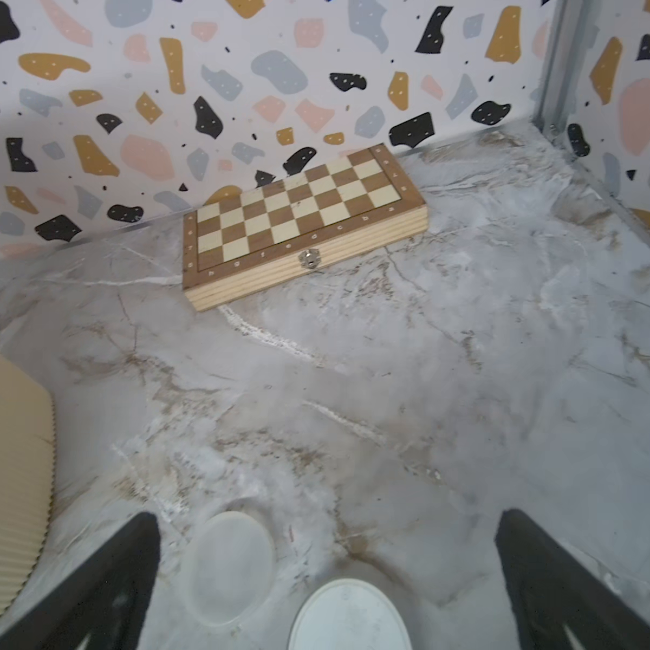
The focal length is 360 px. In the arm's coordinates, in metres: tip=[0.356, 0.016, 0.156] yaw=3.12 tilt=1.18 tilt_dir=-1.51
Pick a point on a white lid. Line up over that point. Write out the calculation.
White lid: pixel (348, 616)
Spot straight below the gripper: (380, 593)
Error right in the picture ≈ -0.017 m
Error up in the picture ≈ -0.008 m
Picture right, in the arm's axes = (cos(yaw), sin(yaw)) = (cos(3.12), sin(3.12)) = (-1.000, 0.022)
Picture up, in the arm's axes = (-sin(yaw), cos(yaw)) = (-0.022, -1.000)
Move = error right · picture right + error up · picture up = -0.017 · (-1.000, 0.022) + (-0.008) · (-0.022, -1.000) = (0.017, 0.008) m
New position = tip + move = (0.356, 0.016) + (0.017, 0.008) = (0.373, 0.024) m
Length of the move = √(0.017² + 0.008²) = 0.019 m
Already lined up (within 0.02 m)? 0.019 < 0.02, so yes
